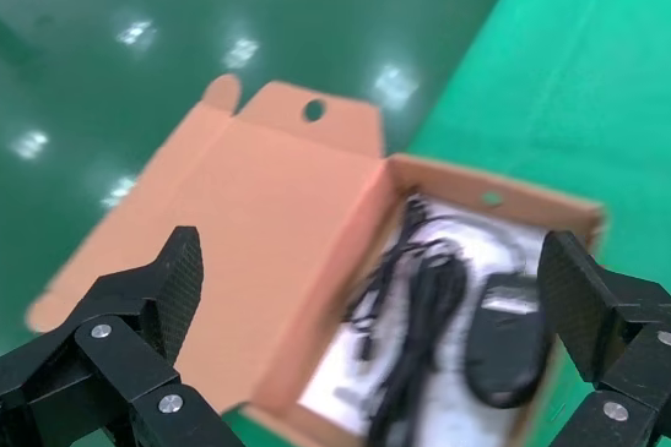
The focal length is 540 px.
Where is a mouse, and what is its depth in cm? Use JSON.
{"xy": [507, 341], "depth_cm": 35.0}
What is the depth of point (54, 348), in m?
0.103
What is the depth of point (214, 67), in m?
0.636
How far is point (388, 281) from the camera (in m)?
0.431
